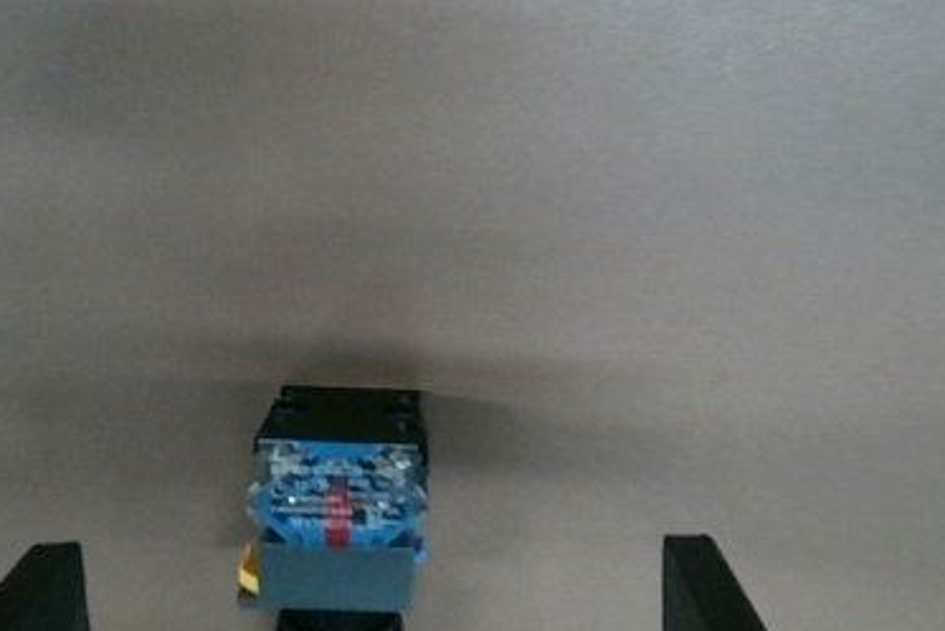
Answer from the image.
Estimate how far the button seen at [338, 589] sits to the left or right of the gripper tips. [m] Answer in JSON. Use signs: + is left.
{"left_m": 0.009}
Quick one: depth of the button seen at [338, 589] (m)? Answer in JSON.
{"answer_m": 0.198}
Do the fingers need to come up or go down in the wrist cam's view to aim at the button seen at [338, 589]? Answer in JSON.
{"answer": "down"}
